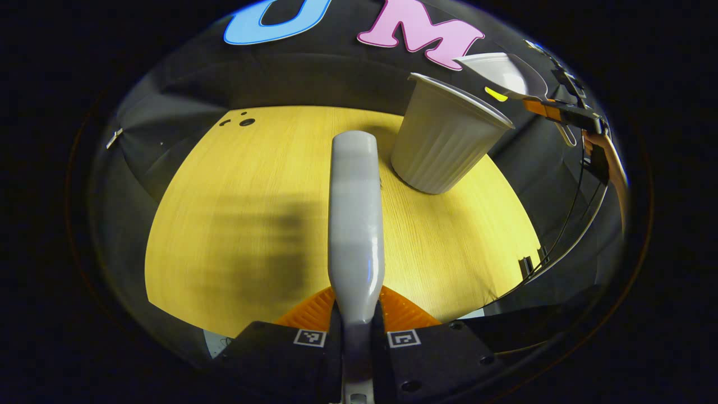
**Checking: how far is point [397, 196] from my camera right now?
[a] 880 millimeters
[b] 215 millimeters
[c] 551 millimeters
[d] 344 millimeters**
[d]

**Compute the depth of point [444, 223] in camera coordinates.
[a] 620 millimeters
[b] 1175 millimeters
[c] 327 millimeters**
[c]

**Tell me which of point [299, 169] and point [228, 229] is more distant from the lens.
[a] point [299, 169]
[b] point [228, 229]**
[a]

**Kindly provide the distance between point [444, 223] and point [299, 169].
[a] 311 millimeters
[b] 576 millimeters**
[a]

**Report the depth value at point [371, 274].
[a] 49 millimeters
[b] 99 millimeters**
[b]

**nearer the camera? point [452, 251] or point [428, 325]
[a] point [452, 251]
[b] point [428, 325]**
[b]

